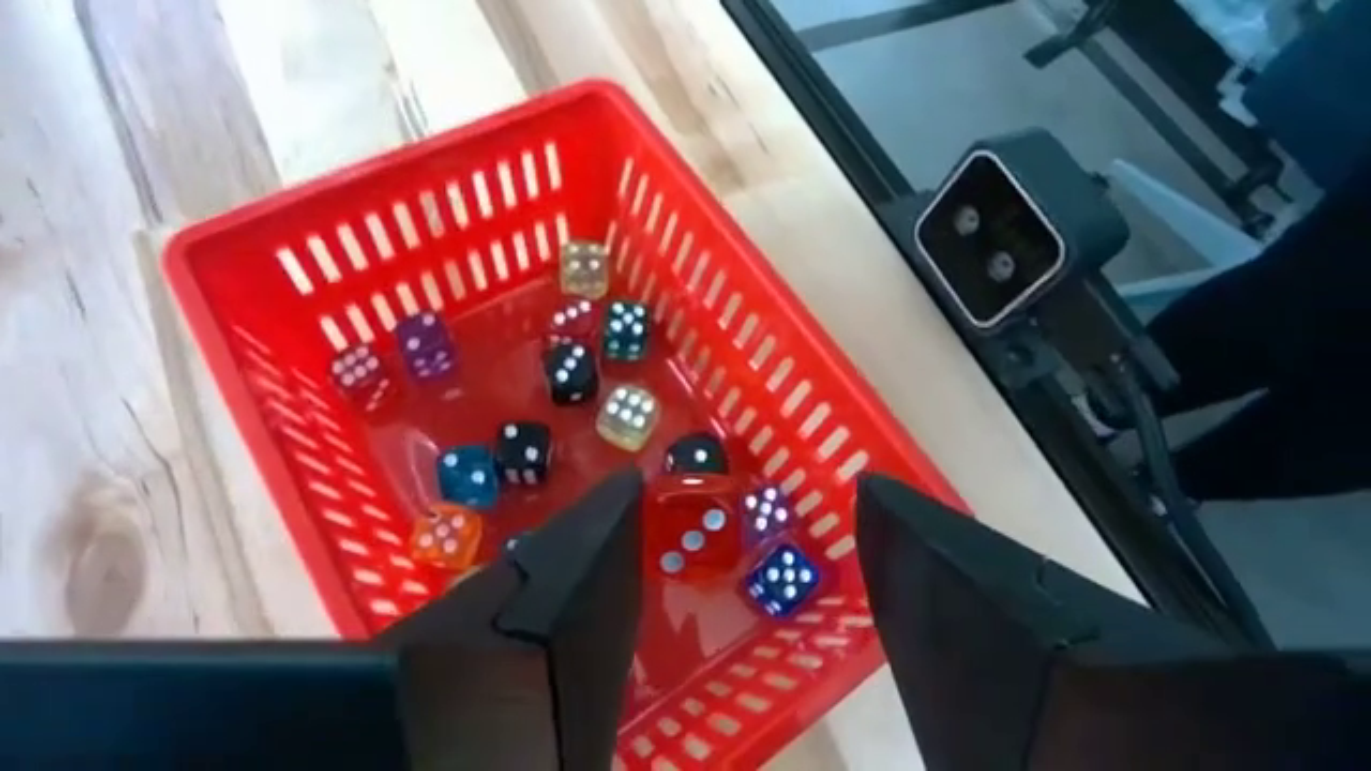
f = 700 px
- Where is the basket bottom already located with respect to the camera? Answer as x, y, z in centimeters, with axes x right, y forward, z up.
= (-6.7, 19.4, -0.7)
